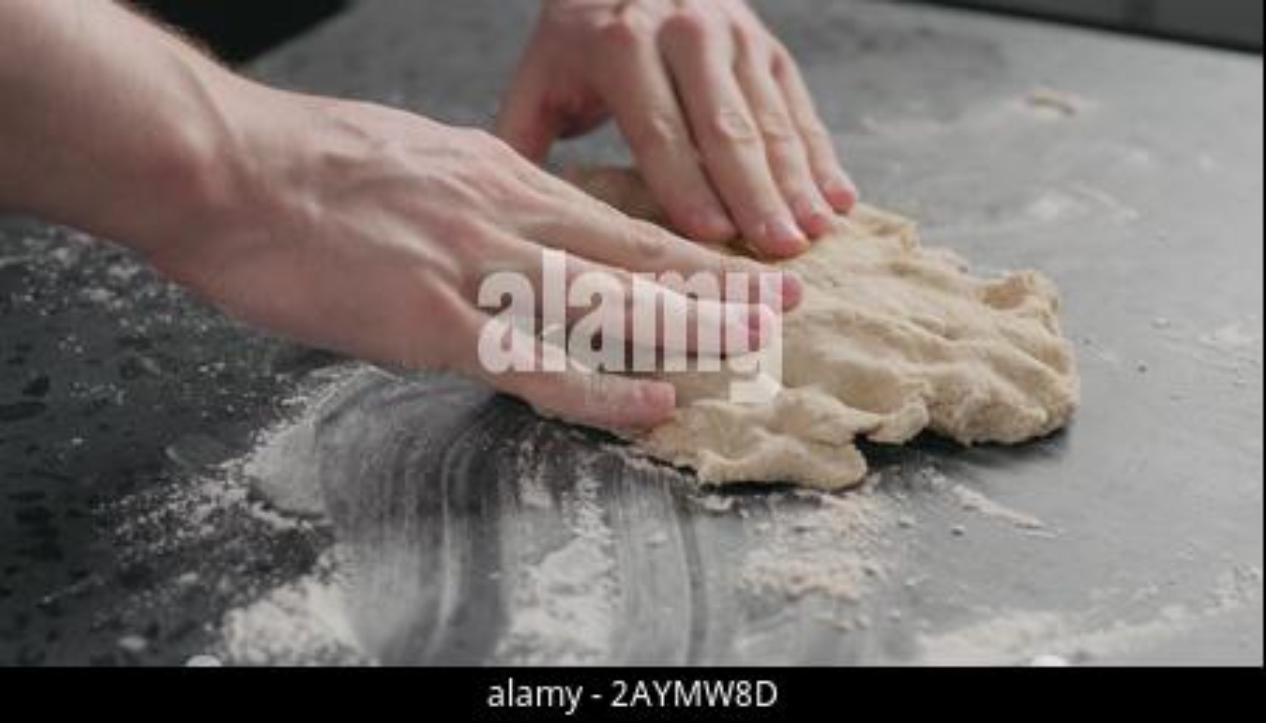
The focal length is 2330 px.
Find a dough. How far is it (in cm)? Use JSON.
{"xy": [870, 361], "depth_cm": 71.9}
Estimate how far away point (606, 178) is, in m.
0.815
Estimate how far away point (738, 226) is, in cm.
78.7
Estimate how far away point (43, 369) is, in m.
0.749
